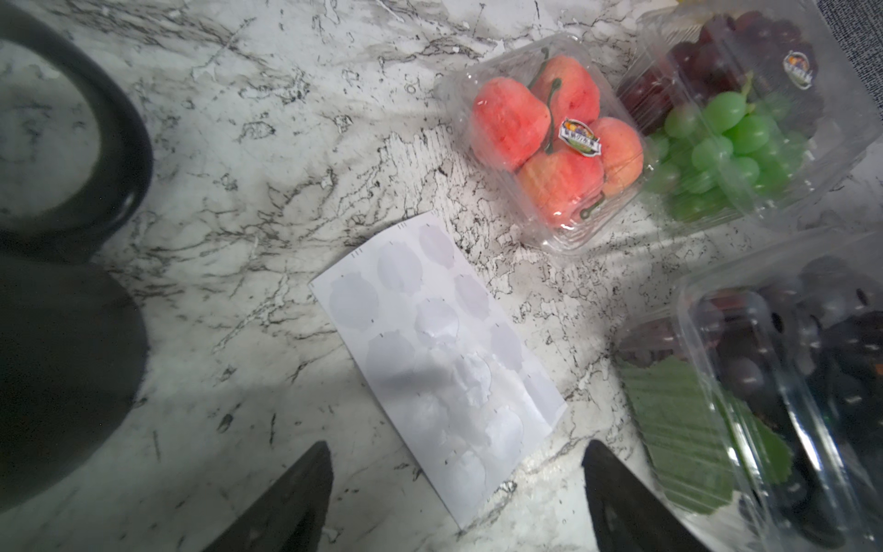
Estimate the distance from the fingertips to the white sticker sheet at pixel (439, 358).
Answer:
Approx. 0.05m
